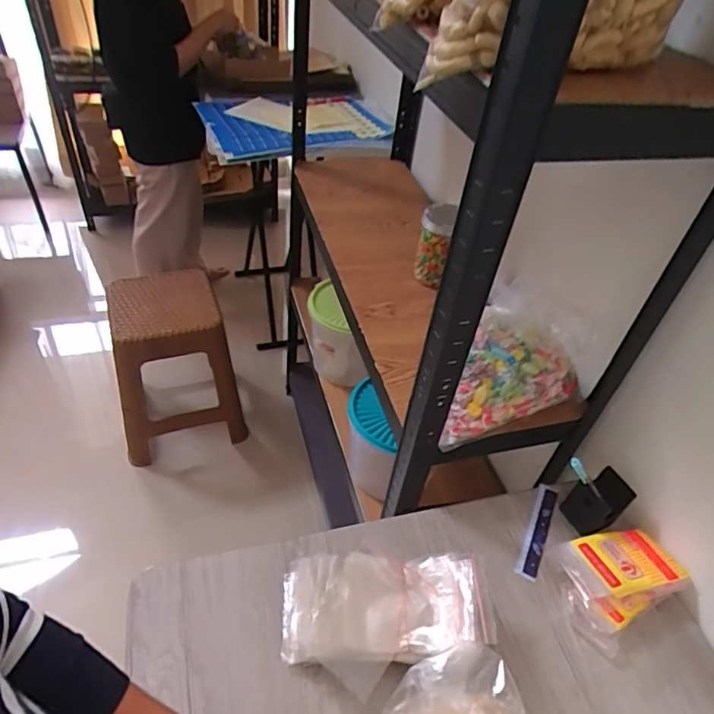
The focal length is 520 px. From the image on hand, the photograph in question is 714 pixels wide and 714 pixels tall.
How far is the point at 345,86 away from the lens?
1637 mm

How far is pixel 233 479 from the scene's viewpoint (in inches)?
62.94

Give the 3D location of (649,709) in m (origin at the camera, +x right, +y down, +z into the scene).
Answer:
(0.331, 0.400, 0.594)

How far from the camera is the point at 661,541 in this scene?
2.382 feet

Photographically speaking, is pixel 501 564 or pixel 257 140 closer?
pixel 501 564

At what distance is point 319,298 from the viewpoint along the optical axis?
1185 mm

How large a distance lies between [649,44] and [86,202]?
219.2cm

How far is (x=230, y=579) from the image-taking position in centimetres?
65.1

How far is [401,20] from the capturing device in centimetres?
57.8

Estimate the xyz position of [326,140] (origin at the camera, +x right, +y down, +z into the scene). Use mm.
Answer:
(-74, -535, 1296)

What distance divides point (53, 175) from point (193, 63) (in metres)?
1.054

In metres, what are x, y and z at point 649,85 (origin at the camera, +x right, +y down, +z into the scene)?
(0.264, -0.245, 0.473)

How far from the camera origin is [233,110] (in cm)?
131.8

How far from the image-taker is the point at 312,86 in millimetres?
1499

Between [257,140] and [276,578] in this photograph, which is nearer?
[276,578]

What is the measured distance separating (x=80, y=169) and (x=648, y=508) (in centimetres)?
213.2

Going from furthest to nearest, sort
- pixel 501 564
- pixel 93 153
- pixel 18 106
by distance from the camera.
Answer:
pixel 93 153 → pixel 18 106 → pixel 501 564

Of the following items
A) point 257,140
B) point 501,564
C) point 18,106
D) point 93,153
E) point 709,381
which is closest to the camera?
point 709,381

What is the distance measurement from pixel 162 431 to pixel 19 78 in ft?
3.911

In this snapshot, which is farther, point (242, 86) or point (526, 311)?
point (242, 86)

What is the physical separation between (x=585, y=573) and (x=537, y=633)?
9.7 cm

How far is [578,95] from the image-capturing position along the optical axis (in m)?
0.427

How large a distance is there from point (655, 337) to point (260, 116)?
42.26 inches
